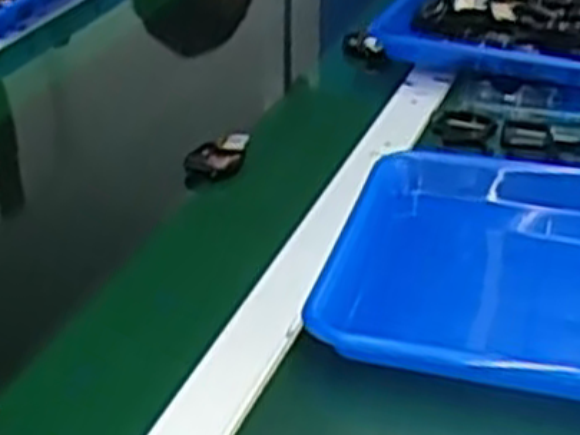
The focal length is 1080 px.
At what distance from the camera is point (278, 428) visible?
55.6 cm

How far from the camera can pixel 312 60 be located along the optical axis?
6.247 ft

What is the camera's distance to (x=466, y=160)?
0.78 meters

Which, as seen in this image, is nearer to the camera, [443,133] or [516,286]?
[516,286]

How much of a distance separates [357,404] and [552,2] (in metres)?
0.53

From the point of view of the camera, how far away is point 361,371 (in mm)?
601

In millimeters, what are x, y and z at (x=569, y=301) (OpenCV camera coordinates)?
(168, 51, 662)

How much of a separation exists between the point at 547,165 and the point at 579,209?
42 mm

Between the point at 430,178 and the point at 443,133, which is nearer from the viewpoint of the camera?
the point at 430,178

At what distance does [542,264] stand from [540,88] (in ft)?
0.79

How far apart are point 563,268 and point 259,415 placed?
0.25m

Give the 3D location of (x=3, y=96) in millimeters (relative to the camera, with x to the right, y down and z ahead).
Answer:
(-611, -258, 2296)

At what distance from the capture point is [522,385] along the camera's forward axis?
0.57m

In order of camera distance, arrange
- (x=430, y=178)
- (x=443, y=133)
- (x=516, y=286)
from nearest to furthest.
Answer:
(x=516, y=286), (x=430, y=178), (x=443, y=133)

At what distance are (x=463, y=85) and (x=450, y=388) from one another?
1.279 feet

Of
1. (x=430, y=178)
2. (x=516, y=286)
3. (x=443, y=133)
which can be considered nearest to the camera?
(x=516, y=286)

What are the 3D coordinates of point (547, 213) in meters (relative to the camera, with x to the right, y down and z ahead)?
(0.175, -0.002, 0.751)

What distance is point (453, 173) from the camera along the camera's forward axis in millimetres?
772

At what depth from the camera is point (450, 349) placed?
1.861 ft

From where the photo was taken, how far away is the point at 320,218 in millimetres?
742

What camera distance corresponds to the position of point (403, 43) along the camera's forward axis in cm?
94.6

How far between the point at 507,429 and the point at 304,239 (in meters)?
0.20
